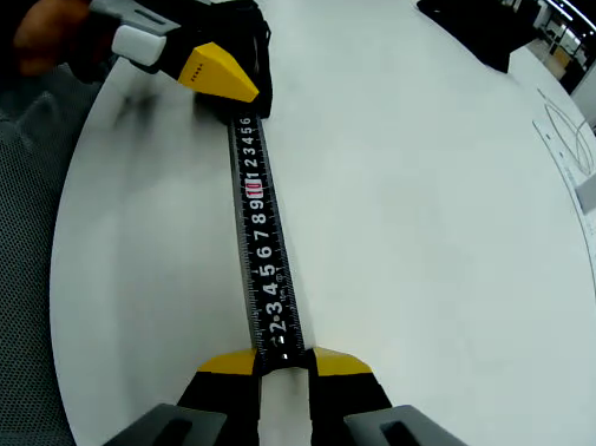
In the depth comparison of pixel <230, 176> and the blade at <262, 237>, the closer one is the blade at <262, 237>.
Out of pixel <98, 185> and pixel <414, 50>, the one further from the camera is pixel <414, 50>.
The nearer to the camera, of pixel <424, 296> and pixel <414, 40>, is pixel <424, 296>.
